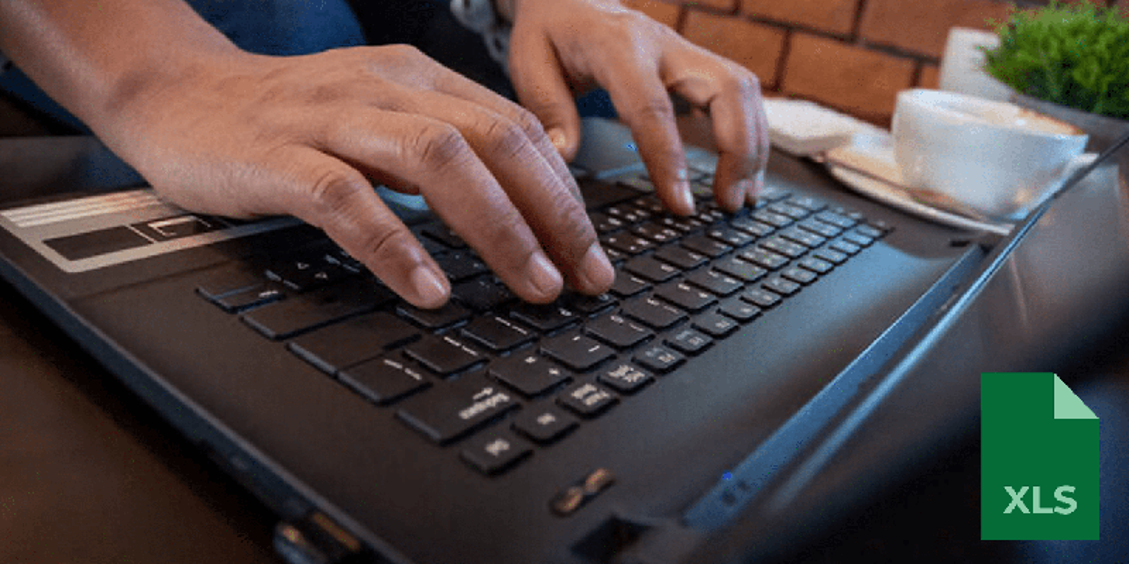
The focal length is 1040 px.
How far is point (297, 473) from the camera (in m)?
0.28
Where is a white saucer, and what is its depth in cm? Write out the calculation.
Pixel: (889, 184)
Edges: (830, 150), (1005, 234)
Span in pixels = √((1005 − 830)² + (234 − 150)²) = 194 px
Real span ≈ 11.9 cm
Depth = focal length × real span ÷ span in pixels = 1040 × 11.9 ÷ 194 = 63.8 cm
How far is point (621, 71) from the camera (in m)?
0.58
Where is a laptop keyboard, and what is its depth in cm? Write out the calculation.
Pixel: (546, 347)
Edges: (196, 291), (885, 229)
Span in pixels = √((885 − 196)² + (291 − 229)²) = 692 px
Real span ≈ 24.2 cm
Depth = focal length × real span ÷ span in pixels = 1040 × 24.2 ÷ 692 = 36.4 cm
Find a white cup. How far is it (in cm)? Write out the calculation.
Pixel: (981, 151)
Edges: (894, 131), (1066, 168)
Span in pixels = √((1066 − 894)² + (168 − 131)²) = 176 px
Real span ≈ 10.0 cm
Depth = focal length × real span ÷ span in pixels = 1040 × 10.0 ÷ 176 = 59.1 cm
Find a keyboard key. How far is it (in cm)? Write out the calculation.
Pixel: (316, 308)
Edges: (249, 325), (390, 291)
Span in pixels = √((390 − 249)² + (325 − 291)²) = 145 px
Real span ≈ 5.0 cm
Depth = focal length × real span ÷ span in pixels = 1040 × 5.0 ÷ 145 = 35.9 cm
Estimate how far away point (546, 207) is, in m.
0.41
